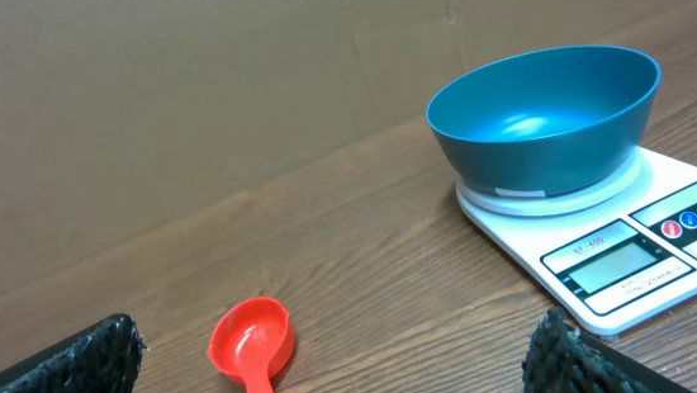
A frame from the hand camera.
Prompt: Where along the depth axis is the point at [94, 45], counting from the camera?
Response: 49.4 cm

Prompt: Where along the depth axis is the point at [655, 197], counting from the camera?
Response: 29.6 cm

Prompt: Where along the depth axis is the point at [284, 226], counting from the camera?
Response: 48.3 cm

Prompt: Where along the depth axis is the point at [530, 154], counting from the camera?
Response: 27.3 cm

Prompt: Where along the depth axis is the point at [472, 320], counting from the camera?
Response: 29.0 cm

Prompt: Where along the depth axis is the point at [549, 118], counting from the camera?
Response: 38.9 cm

Prompt: Looking at this photo, what's the depth of the point at [636, 161]?
Response: 31.5 cm

Prompt: The point at [655, 197] from the point at [472, 320], distance?
Response: 15.9 cm

